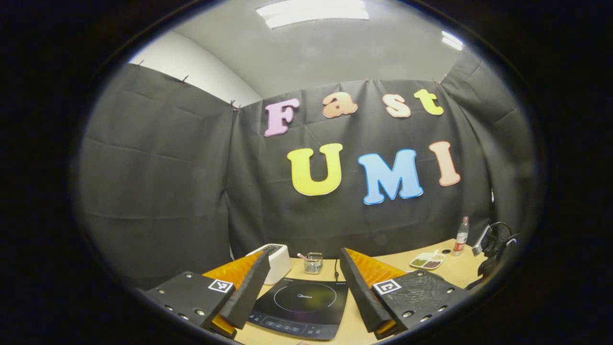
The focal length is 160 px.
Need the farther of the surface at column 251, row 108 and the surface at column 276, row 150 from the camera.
surface at column 251, row 108

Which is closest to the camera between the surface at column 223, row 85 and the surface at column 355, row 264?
surface at column 355, row 264

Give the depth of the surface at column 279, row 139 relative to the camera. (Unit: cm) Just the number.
104.9

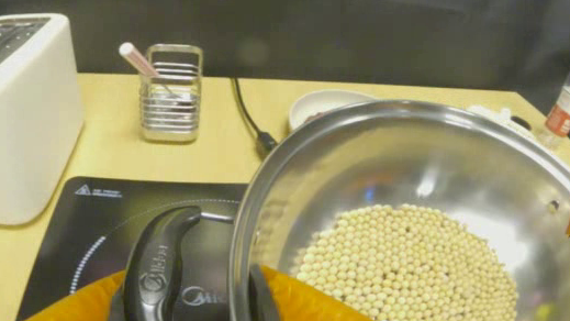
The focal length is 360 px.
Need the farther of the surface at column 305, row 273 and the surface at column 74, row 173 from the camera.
surface at column 74, row 173

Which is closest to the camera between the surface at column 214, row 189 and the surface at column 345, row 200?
surface at column 345, row 200

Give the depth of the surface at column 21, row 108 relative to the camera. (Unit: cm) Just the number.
24.1

